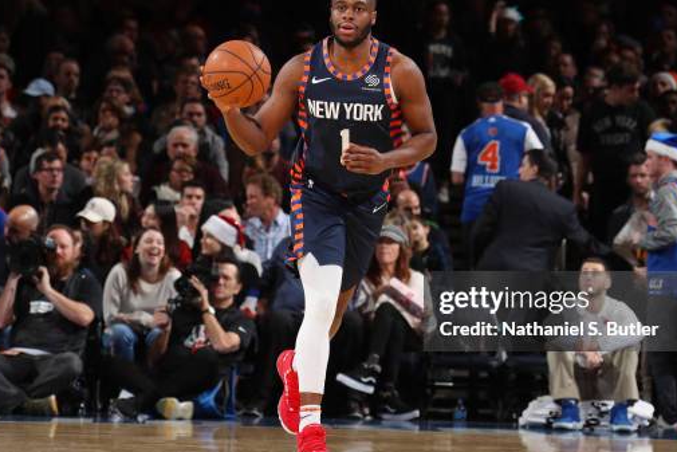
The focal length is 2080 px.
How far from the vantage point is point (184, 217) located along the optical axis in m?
16.4

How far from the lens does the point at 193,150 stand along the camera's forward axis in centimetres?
1774

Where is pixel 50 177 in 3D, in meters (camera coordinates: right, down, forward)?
(-2.34, -0.39, 16.84)

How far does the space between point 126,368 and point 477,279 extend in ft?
9.10

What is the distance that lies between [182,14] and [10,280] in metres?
10.7

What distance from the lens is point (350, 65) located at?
9.68m

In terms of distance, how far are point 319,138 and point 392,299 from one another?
5.73 m

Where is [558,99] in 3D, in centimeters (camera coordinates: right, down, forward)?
(227, -130, 2142)

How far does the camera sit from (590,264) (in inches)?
576

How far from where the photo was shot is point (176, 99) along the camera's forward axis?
20458mm

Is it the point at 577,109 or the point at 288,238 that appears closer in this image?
the point at 288,238

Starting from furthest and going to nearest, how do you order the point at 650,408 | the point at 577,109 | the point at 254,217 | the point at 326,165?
the point at 577,109
the point at 254,217
the point at 650,408
the point at 326,165

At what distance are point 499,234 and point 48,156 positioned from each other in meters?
3.76

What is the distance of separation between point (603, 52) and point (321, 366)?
48.0 feet

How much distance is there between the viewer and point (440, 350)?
15.4m

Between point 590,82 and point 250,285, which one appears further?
point 590,82

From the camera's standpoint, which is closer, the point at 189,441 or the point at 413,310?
the point at 189,441

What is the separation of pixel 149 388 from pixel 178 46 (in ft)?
30.9

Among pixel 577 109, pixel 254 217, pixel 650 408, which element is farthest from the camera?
pixel 577 109

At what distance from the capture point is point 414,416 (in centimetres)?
1493

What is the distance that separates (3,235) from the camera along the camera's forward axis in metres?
15.7

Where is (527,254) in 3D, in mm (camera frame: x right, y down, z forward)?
(1420, 212, 15588)

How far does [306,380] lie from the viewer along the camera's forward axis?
938cm
